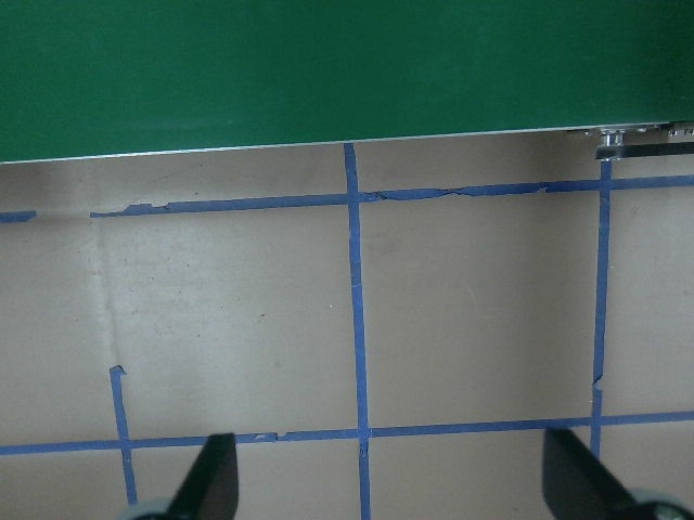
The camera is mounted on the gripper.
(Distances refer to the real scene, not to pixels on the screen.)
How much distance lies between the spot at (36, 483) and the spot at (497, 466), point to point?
roughly 48.6 cm
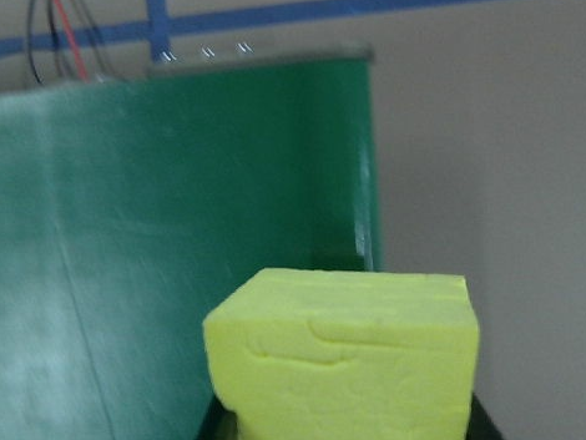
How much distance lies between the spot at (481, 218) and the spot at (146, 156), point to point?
roughly 15.5 cm
